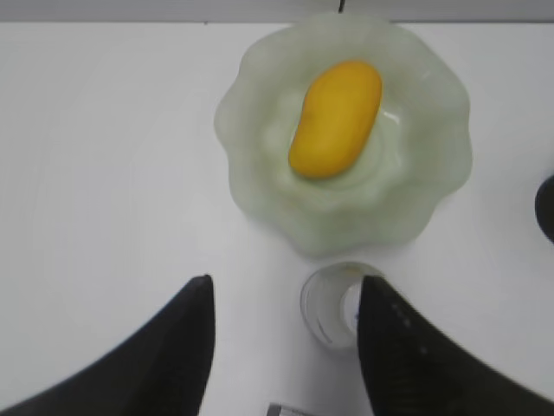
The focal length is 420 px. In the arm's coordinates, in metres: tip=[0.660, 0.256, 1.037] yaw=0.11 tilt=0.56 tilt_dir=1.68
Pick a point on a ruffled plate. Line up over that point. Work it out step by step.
Ruffled plate: pixel (436, 187)
Going straight down, the gripper lands at: (280, 289)
Gap right in the image ~ 0.121 m
Gap up in the image ~ 0.080 m
Image right, in the arm's axes = (cos(yaw), sin(yaw)) = (cos(0.11), sin(0.11)) = (0.994, 0.110)
Image up, in the arm's axes = (-sin(yaw), cos(yaw)) = (-0.110, 0.994)
Move = gap right * image right + gap up * image up = 0.121 * (0.994, 0.110) + 0.080 * (-0.110, 0.994) = (0.111, 0.093) m
Goal = tip + move = (0.660, 0.256) + (0.111, 0.093) = (0.771, 0.349) m
Length of the move = sqrt(0.111**2 + 0.093**2) = 0.145 m
Lined up to begin with (within 0.02 m)? 0.145 >= 0.02, so no
